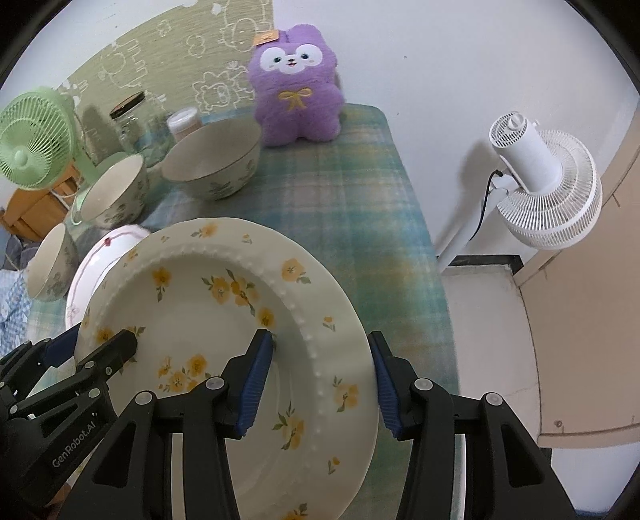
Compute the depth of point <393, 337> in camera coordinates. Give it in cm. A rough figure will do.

Point <393, 337> sits about 20 cm away.

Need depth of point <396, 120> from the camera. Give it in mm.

424 mm from the camera.

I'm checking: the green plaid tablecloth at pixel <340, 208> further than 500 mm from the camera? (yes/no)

no

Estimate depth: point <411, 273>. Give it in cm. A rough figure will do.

22 cm or so.

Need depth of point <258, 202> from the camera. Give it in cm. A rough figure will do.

I'd estimate 27 cm.

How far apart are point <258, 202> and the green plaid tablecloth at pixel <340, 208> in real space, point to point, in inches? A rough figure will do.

I'd say 4 in.

